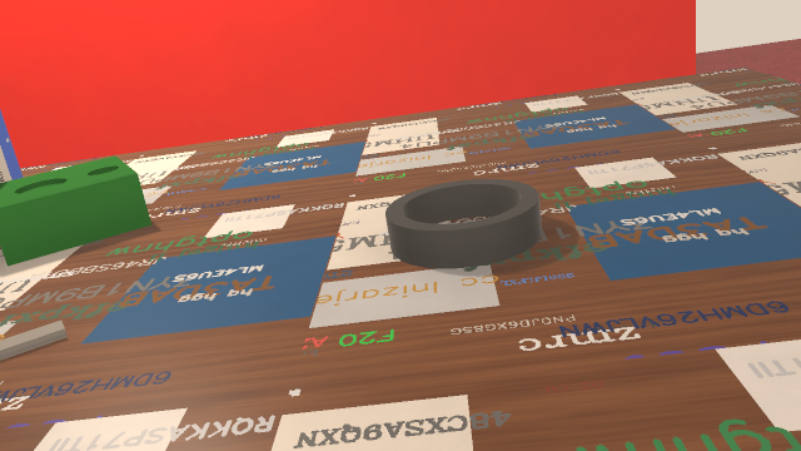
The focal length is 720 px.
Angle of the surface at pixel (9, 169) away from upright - 0 degrees
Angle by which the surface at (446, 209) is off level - 90 degrees
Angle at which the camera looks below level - 19 degrees
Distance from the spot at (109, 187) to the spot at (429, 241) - 29.4 cm
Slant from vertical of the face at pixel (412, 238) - 0 degrees
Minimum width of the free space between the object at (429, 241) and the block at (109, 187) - 23.1 cm
